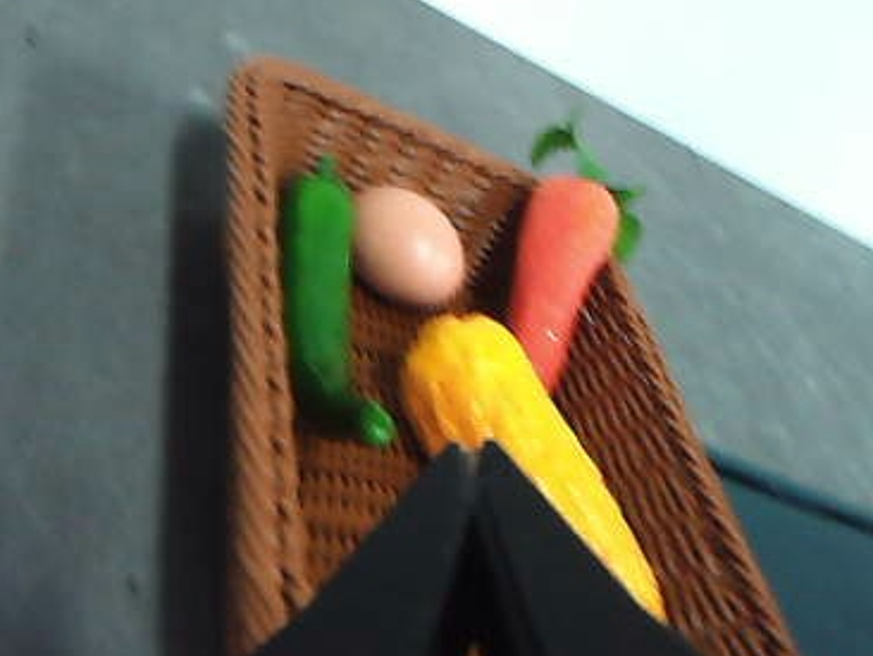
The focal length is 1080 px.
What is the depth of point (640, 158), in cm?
83.2
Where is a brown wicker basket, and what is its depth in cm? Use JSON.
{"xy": [268, 428], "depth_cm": 28.4}
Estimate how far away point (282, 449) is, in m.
0.280
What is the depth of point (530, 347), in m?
0.437
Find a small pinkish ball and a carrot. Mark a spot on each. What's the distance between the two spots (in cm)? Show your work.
Small pinkish ball: at (404, 246), depth ≈ 43.0 cm
Carrot: at (556, 268), depth ≈ 45.8 cm
Gap across the image ≈ 6.4 cm
Depth gap = 45.8 − 43.0 = 2.8 cm
Total distance = √(gap across the image² + depth gap²) = √(6.4² + 2.8²) = 7.0 cm
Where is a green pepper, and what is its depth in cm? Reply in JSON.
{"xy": [325, 299], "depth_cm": 38.3}
